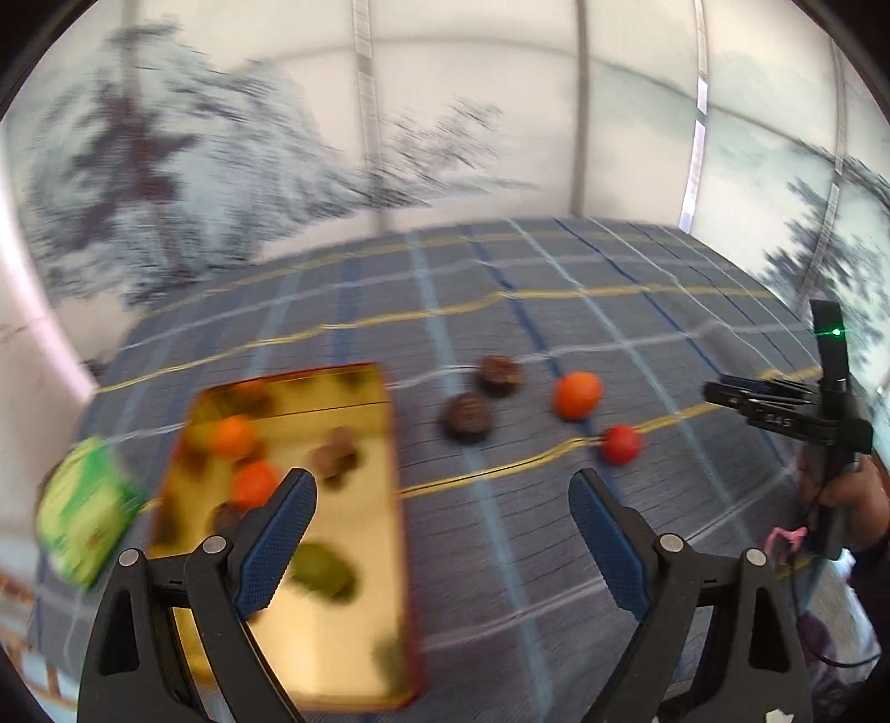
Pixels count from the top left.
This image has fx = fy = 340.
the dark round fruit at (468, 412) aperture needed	3.8 centimeters.
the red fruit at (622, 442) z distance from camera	22.8 centimeters.
